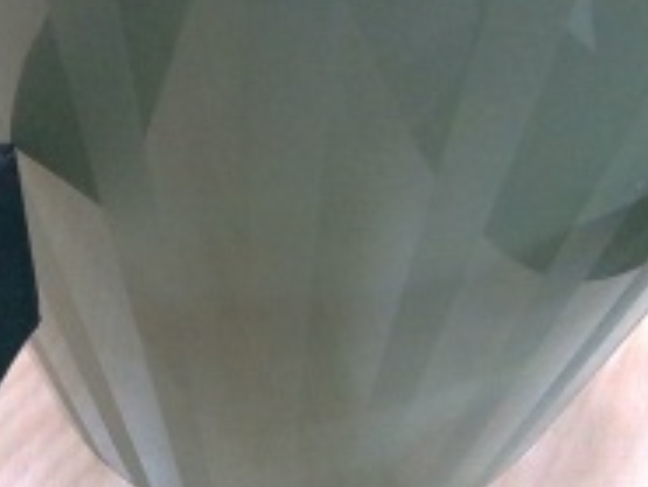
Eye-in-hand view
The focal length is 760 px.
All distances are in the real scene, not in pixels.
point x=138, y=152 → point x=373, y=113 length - 31mm.
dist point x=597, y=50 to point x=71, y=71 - 61mm.
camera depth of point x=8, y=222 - 87mm.
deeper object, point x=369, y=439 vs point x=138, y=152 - Point x=369, y=439.
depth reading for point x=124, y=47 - 85mm.
